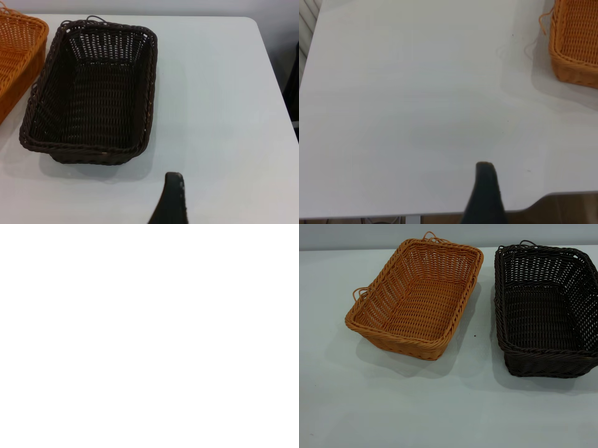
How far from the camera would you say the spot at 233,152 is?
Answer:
52.5 cm.
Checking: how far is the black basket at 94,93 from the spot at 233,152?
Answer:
29.6 cm.
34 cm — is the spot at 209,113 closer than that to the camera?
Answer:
No.
